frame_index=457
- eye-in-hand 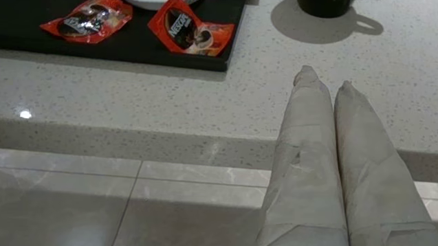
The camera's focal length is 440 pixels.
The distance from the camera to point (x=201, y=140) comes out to 0.35 metres.
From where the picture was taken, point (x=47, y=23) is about 0.42 metres away.
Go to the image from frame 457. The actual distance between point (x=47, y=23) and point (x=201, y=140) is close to 0.19 metres.
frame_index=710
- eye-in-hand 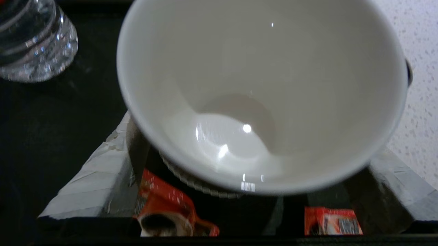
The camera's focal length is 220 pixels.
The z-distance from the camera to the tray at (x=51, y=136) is 0.17 metres.
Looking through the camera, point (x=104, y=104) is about 0.18 metres away.
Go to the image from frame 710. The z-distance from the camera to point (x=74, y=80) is 0.18 metres.
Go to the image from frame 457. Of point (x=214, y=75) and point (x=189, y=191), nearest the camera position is point (x=214, y=75).
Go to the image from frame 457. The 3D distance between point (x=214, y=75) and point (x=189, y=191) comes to 0.97 metres.
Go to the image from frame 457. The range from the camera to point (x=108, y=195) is 1.32 metres.
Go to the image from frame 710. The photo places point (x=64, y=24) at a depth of 0.18 metres.
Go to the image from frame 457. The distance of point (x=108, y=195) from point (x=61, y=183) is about 0.14 metres.
